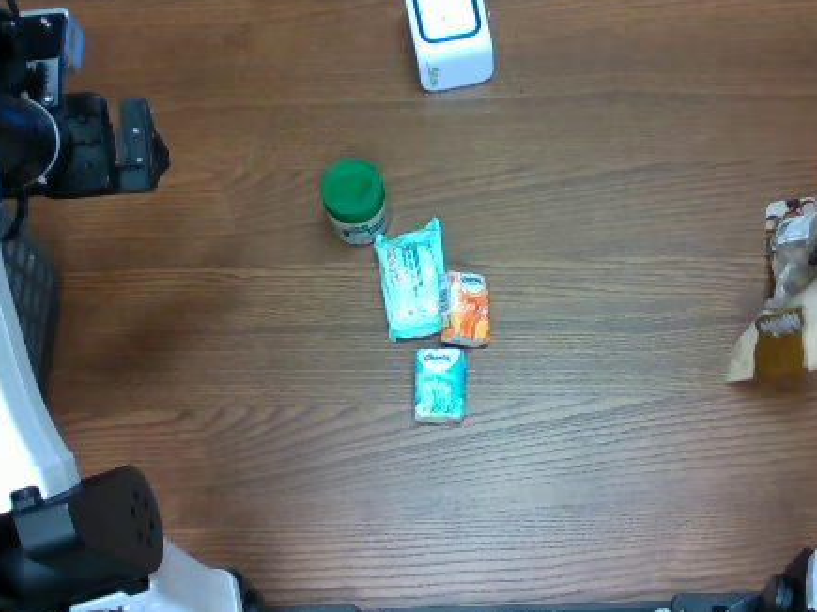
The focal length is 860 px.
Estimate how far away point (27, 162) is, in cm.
52.7
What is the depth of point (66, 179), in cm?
58.0
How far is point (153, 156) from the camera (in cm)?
60.5
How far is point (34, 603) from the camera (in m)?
0.459
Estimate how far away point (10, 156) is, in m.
0.507
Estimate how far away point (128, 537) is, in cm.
45.4
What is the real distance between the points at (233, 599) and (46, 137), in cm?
37.4
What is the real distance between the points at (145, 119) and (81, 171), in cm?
5.9
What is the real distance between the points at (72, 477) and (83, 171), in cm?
23.5
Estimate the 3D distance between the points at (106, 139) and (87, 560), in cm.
29.0
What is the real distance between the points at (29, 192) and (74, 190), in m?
0.030
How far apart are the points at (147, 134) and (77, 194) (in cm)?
6.2
